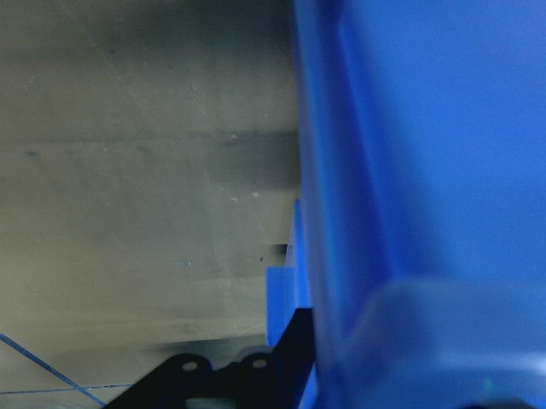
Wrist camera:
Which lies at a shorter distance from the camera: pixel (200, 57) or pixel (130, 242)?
Pixel (200, 57)
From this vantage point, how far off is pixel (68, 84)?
193 millimetres
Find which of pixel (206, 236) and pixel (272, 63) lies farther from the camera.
Pixel (206, 236)
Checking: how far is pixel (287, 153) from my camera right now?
244 millimetres
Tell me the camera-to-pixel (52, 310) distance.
370 millimetres
